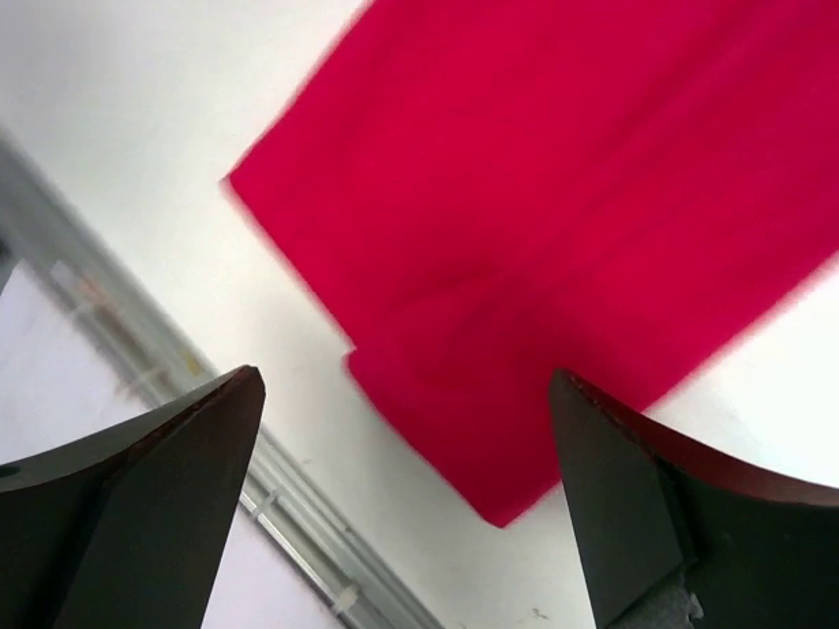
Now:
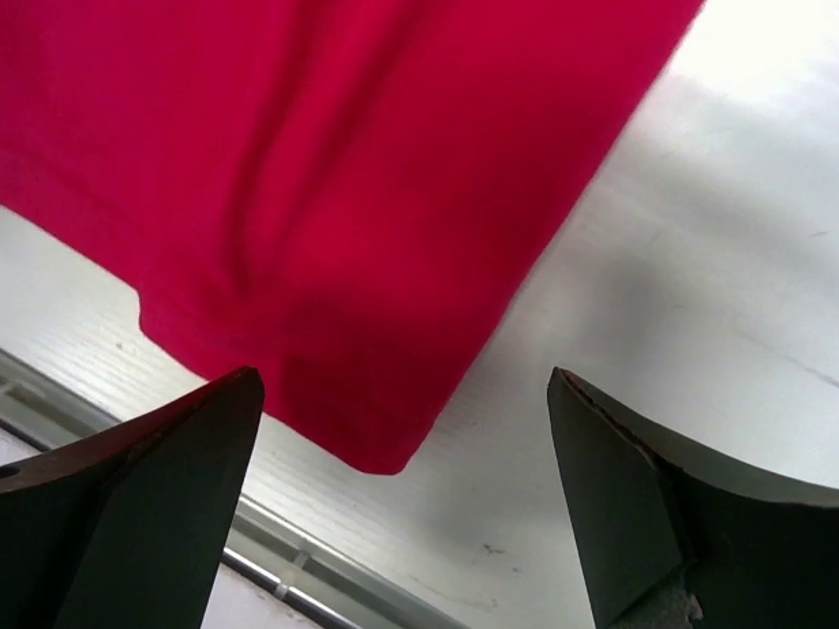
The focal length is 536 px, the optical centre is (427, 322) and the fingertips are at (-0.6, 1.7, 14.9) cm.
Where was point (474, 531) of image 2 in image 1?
[530, 595]
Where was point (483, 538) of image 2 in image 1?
[537, 602]
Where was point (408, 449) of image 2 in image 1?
[519, 508]
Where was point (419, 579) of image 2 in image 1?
[467, 627]
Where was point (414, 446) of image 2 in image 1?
[524, 507]
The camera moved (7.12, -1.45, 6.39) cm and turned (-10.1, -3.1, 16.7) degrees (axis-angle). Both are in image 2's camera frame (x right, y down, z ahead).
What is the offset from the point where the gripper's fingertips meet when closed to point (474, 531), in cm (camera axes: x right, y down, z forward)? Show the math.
Same point in image 1: (530, 595)
Lens distortion: small
Without the rotation = (530, 595) rotated by (10.1, 3.1, -16.7) degrees = (610, 447)
Parallax in x = 610 - 474 = 136 px
Pixels from centre = 610 - 427 = 183 px
Depth = (focal length × move right - pixels from centre × move ahead) / parallax = (536 × 7.12 - 183 × 6.39) / 136 = (3816.32 - 1169.37) / 136 = 2646.95 / 136 = 19.5 cm
Right of the camera = (x - centre x) × depth / focal length = (474 - 427) × 19.5 / 536 = 1.7 cm
Down from the camera = (y - centre y) × depth / focal length = (531 - 322) × 19.5 / 536 = 7.6 cm
From the fingertips = (right, down, depth) - fingertips = (1.7, 7.6, 19.5) - (-0.6, 1.7, 14.9) = (2.3, 5.9, 4.6) cm
Between the fingers? no
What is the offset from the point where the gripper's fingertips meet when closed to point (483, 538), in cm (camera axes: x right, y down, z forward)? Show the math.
Same point in image 1: (537, 602)
Lens distortion: small
Without the rotation = (537, 602) rotated by (10.1, 3.1, -16.7) degrees = (618, 451)
Parallax in x = 618 - 483 = 135 px
Pixels from centre = 618 - 427 = 191 px
Depth = (focal length × move right - pixels from centre × move ahead) / parallax = (536 × 7.12 - 191 × 6.39) / 135 = (3816.32 - 1220.49) / 135 = 2595.83 / 135 = 19.2 cm
Right of the camera = (x - centre x) × depth / focal length = (483 - 427) × 19.2 / 536 = 2.0 cm
Down from the camera = (y - centre y) × depth / focal length = (538 - 322) × 19.2 / 536 = 7.7 cm
From the fingertips = (right, down, depth) - fingertips = (2.0, 7.7, 19.2) - (-0.6, 1.7, 14.9) = (2.6, 6.0, 4.3) cm
Between the fingers? no
